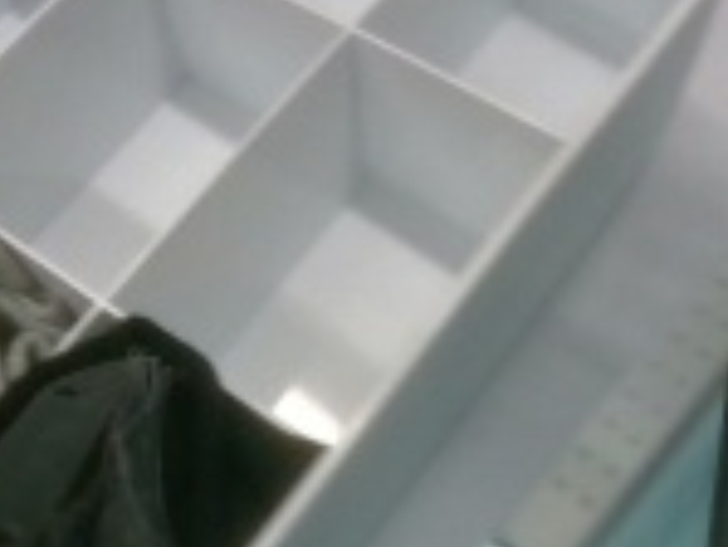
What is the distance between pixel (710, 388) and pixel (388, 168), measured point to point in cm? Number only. 12.3
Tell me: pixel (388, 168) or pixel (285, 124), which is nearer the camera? pixel (285, 124)
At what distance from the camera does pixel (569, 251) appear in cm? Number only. 24.1
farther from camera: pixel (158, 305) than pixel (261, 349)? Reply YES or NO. NO
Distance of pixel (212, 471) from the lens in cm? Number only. 17.9
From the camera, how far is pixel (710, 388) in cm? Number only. 15.8
